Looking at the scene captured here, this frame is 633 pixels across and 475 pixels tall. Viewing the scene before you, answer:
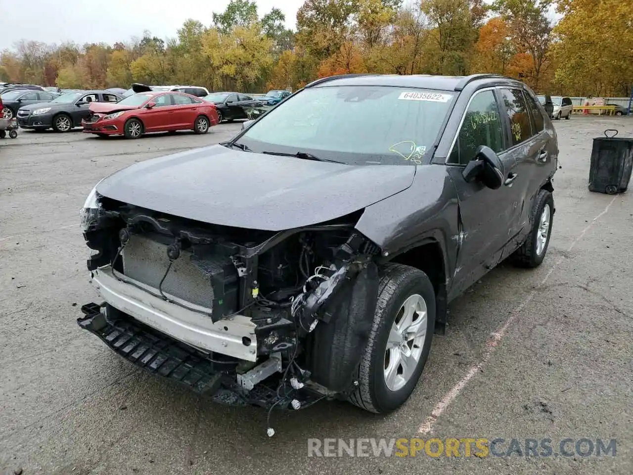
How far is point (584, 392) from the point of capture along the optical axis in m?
3.26

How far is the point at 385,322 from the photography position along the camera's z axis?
2645 mm

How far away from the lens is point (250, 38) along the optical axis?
55.5 m

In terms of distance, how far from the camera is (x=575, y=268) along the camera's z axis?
5.53 m

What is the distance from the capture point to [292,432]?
2.82m

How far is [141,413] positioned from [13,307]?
6.91 ft

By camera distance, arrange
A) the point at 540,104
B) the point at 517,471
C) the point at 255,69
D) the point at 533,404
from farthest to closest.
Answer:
1. the point at 255,69
2. the point at 540,104
3. the point at 533,404
4. the point at 517,471

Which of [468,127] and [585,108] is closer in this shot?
[468,127]

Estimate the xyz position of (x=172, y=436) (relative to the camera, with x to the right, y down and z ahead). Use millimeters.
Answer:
(-792, 1091, 2770)

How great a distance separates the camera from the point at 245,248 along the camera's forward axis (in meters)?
2.38

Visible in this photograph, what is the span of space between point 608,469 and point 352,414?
1354 millimetres

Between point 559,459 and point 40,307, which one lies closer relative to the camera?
point 559,459

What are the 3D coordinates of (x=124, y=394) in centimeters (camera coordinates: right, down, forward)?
(-119, 97, 312)

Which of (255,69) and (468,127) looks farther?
(255,69)

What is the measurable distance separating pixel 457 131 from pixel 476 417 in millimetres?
1847

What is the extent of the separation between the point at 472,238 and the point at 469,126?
0.81 meters

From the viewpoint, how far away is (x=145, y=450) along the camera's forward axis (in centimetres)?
266

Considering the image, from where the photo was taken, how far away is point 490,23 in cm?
4812

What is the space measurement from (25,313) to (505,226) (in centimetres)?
402

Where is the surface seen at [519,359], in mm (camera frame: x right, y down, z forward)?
(1473, 886, 3650)

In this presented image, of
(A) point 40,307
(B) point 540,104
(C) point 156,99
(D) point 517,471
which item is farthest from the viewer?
(C) point 156,99

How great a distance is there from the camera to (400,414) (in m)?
3.00

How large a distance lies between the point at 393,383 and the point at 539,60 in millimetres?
51875
